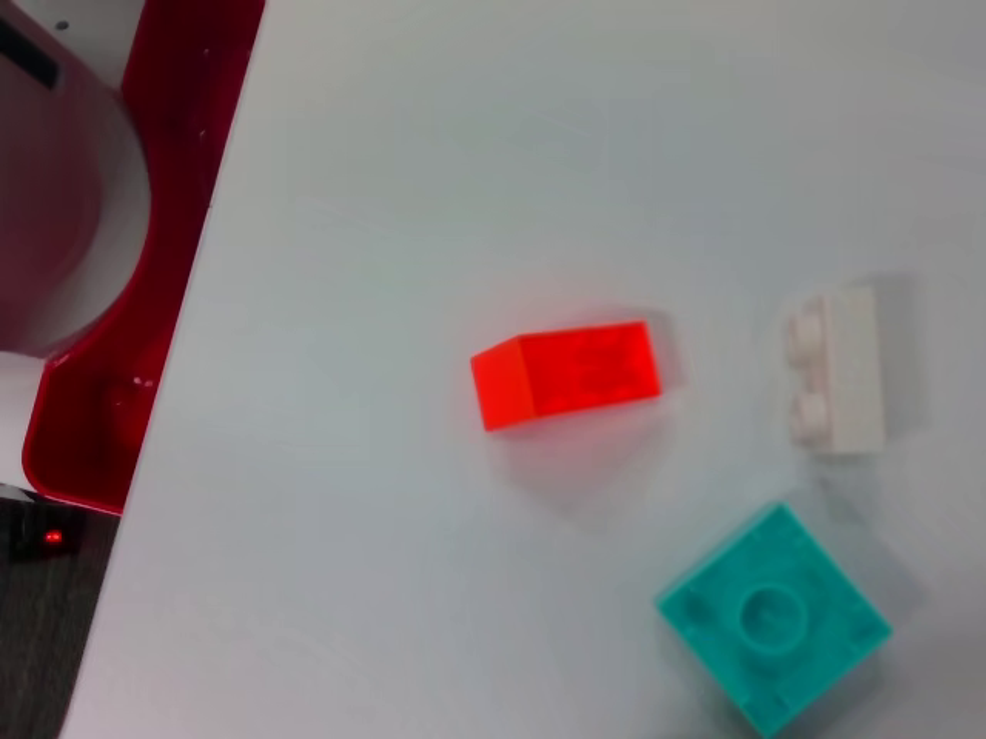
the red block len: 4 centimetres.
depth to the red block: 18 centimetres.
